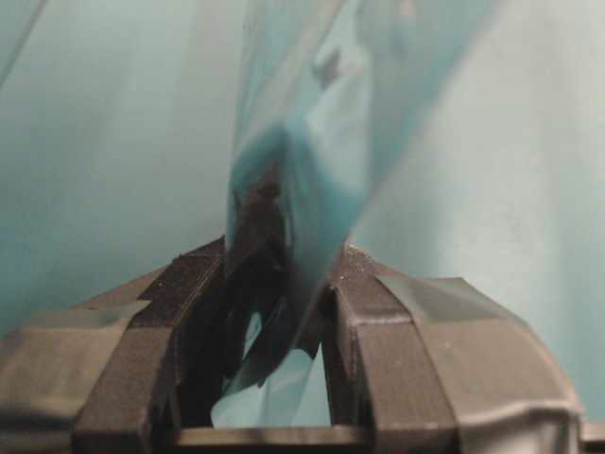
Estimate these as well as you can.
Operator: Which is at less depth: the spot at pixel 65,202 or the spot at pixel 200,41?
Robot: the spot at pixel 65,202
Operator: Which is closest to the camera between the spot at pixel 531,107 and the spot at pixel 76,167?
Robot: the spot at pixel 76,167
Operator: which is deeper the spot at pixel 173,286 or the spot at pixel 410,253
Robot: the spot at pixel 410,253
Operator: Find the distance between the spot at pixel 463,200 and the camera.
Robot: approx. 22.0 centimetres
